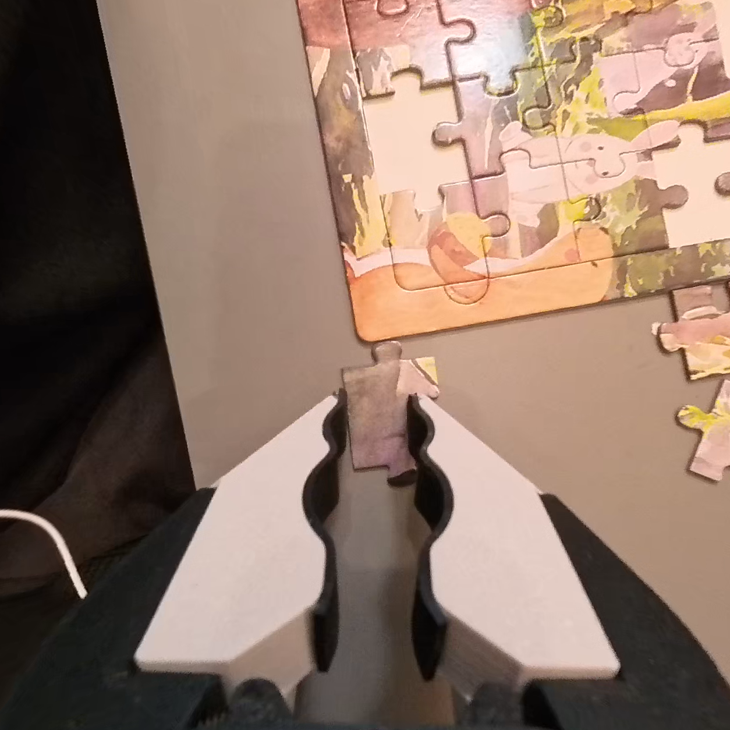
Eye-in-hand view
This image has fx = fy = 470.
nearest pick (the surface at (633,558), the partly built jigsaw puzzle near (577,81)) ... The surface at (633,558).
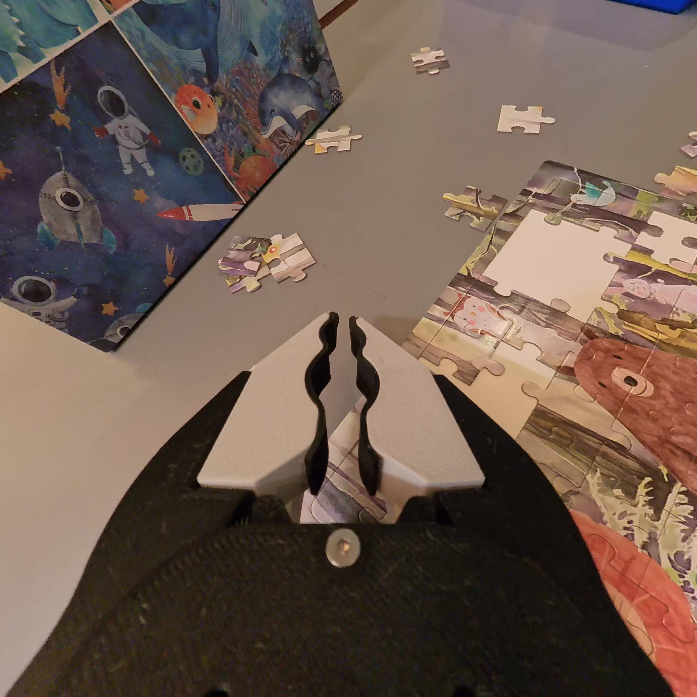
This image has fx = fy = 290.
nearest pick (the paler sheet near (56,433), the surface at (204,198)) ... The paler sheet near (56,433).
